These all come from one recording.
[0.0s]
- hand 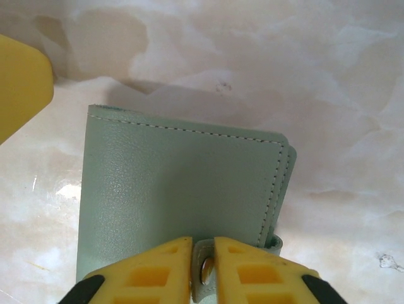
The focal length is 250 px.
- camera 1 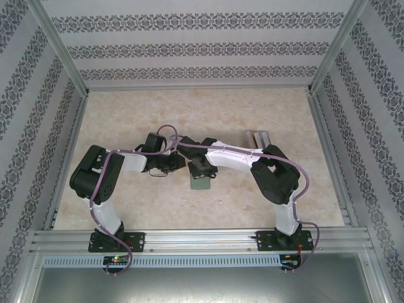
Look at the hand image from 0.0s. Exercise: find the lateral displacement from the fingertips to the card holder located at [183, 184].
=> 0.007 metres left
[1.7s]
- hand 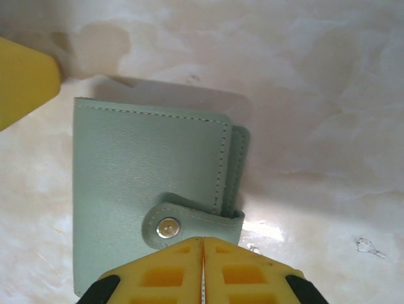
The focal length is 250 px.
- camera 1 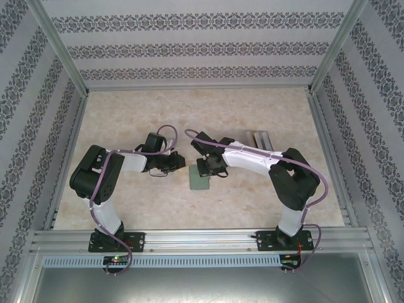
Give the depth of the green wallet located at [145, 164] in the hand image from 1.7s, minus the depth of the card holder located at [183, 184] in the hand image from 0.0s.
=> 0.021 metres
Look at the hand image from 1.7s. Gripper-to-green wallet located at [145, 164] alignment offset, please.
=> 0.025 metres left; 0.021 metres up
